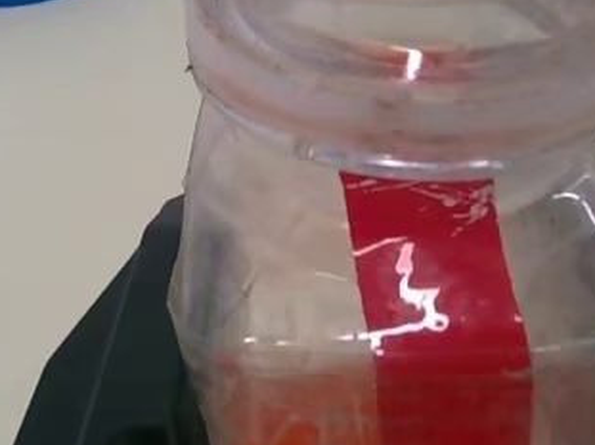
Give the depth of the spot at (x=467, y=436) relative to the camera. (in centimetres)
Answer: 6.2 centimetres
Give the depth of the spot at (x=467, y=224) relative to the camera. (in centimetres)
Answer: 6.4 centimetres
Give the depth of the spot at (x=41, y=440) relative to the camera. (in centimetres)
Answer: 6.2 centimetres
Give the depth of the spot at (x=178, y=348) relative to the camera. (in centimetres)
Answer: 6.6 centimetres
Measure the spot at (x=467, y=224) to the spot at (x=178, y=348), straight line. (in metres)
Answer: 0.027 metres
